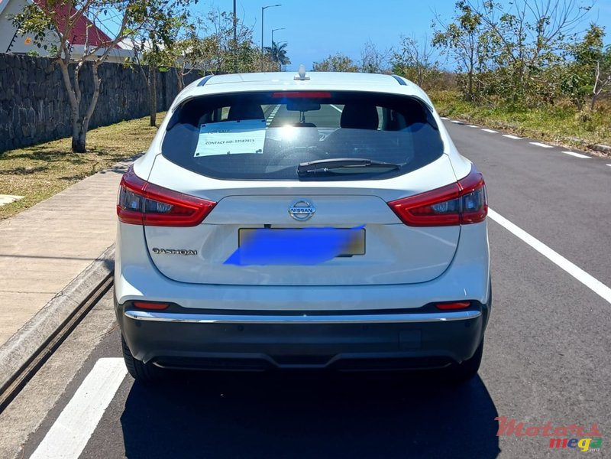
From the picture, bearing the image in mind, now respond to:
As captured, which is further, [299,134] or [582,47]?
[582,47]

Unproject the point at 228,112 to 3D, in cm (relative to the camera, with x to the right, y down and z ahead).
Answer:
(-39, -59, 380)

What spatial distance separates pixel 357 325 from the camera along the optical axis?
3338mm

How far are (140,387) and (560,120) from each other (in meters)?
22.3

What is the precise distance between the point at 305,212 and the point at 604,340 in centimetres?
263

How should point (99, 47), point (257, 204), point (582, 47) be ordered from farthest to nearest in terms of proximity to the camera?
point (582, 47), point (99, 47), point (257, 204)

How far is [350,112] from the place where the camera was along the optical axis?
12.3 feet

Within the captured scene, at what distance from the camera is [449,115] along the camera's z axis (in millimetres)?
32469

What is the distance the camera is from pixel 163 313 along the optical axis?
340 cm

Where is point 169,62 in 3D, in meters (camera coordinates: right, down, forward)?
(-3.42, -4.19, 18.94)

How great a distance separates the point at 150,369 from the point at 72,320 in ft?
4.80

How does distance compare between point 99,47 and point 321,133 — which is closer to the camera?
point 321,133

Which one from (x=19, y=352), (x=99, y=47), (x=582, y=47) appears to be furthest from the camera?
(x=582, y=47)

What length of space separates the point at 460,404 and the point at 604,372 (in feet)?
3.26

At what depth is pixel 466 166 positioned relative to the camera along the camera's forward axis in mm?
3699

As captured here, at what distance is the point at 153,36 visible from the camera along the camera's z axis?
15.6 m

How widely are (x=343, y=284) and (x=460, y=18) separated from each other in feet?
104

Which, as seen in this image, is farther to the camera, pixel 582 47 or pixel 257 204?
pixel 582 47

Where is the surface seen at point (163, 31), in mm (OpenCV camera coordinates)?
(-2907, -4051, 15469)

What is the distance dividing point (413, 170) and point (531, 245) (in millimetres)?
4545

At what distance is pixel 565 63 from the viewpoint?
2761 cm

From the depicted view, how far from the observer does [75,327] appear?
5230mm

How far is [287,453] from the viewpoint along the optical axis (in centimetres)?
346
